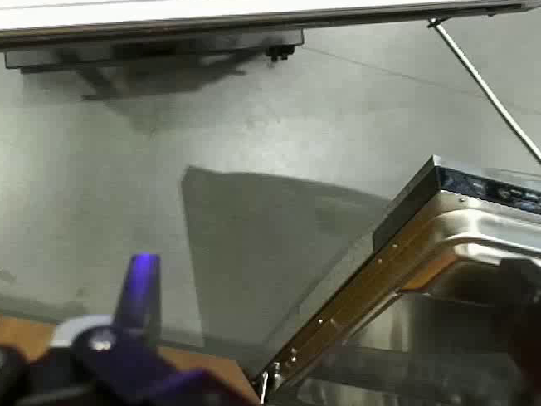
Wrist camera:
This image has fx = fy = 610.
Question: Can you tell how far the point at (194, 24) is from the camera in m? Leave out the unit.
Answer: 0.50

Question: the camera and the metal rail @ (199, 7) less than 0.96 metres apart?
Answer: yes

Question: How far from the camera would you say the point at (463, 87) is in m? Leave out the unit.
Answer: 1.46

